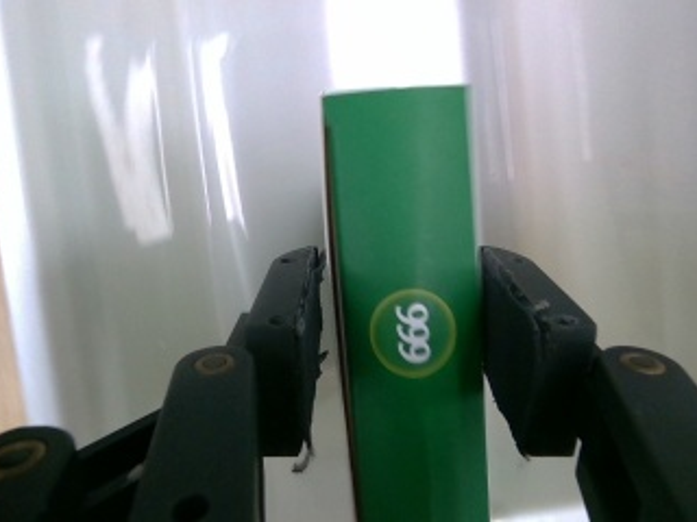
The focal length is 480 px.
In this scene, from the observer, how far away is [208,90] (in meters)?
0.225

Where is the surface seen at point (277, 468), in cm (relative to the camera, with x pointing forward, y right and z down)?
(23.8, -3.5, 10.4)

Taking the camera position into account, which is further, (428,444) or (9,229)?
(9,229)

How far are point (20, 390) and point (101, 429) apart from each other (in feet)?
0.138

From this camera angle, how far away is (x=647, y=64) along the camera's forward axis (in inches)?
9.11

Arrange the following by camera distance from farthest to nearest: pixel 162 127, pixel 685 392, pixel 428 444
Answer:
pixel 162 127 → pixel 428 444 → pixel 685 392

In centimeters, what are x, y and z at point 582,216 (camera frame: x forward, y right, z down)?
(23.6, 11.9, -2.3)

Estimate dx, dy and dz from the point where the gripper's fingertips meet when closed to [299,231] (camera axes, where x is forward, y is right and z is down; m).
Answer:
(0.119, -0.035, -0.021)

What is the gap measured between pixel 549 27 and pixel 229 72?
0.157 meters

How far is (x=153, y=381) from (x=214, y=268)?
2.48 inches

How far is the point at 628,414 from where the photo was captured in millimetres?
60

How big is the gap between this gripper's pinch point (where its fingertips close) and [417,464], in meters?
0.040

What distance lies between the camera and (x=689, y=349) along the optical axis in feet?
0.802

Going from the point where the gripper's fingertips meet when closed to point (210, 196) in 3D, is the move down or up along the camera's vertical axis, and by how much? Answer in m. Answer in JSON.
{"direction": "up", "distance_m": 0.037}

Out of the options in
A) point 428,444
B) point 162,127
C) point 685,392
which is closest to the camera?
point 685,392

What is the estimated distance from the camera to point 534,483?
24.3cm

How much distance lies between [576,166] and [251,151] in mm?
161

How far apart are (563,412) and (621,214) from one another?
0.199 metres

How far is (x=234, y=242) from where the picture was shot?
0.230m

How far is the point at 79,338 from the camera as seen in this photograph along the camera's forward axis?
0.230m

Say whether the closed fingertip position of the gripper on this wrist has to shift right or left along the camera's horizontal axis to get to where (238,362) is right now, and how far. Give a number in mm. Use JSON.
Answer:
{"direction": "left", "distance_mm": 28}

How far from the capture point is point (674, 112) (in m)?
0.233

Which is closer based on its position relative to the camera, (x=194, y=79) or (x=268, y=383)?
(x=268, y=383)

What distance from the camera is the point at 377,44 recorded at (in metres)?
0.228

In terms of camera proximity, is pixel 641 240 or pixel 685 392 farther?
pixel 641 240

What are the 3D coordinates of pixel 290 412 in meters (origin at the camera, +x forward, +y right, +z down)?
(0.080, -0.010, 0.025)

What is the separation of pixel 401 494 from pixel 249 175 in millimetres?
173
